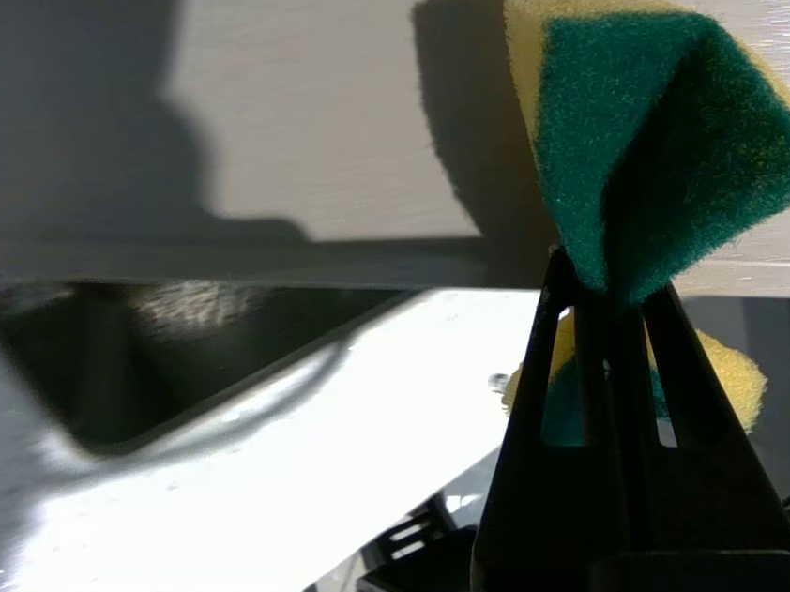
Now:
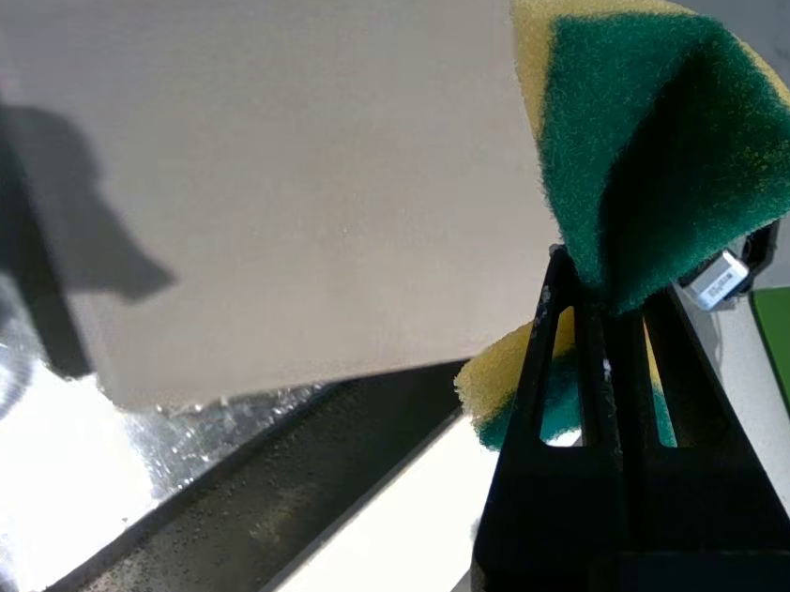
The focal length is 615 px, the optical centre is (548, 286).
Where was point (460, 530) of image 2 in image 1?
hidden
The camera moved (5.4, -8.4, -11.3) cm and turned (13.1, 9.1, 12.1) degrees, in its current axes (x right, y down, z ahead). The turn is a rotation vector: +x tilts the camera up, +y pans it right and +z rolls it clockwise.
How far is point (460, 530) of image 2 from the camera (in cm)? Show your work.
In image 1: hidden, so can't triangulate
Depth by eye ≈ 45.7 cm
